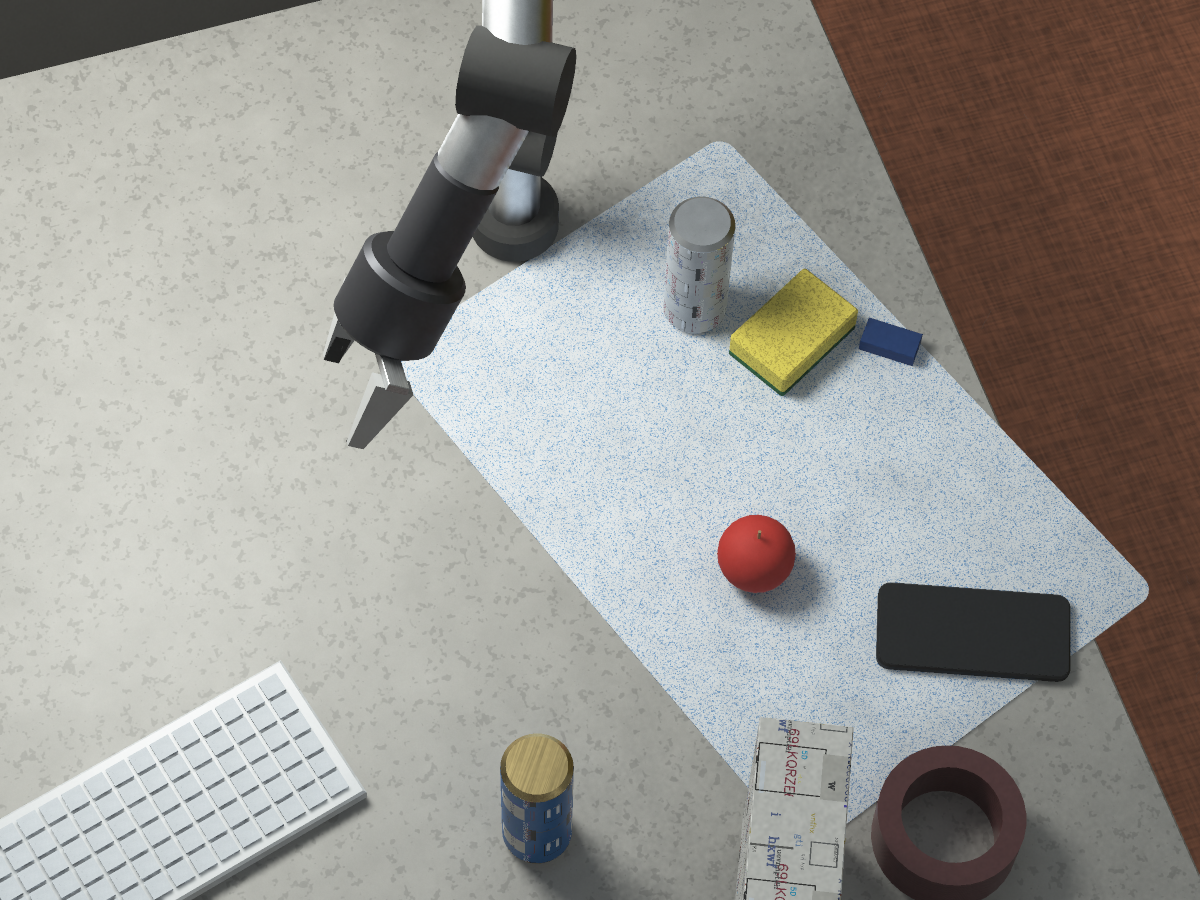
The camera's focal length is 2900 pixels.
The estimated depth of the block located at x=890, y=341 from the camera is 240 cm.
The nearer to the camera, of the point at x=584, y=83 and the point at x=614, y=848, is the point at x=614, y=848.
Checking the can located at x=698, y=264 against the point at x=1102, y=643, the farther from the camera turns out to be the point at x=1102, y=643.
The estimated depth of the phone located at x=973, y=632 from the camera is 228 cm.
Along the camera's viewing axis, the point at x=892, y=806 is 217 cm out.
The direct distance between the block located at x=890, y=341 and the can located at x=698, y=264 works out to 19 cm.
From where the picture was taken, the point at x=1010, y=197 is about 321 cm away.
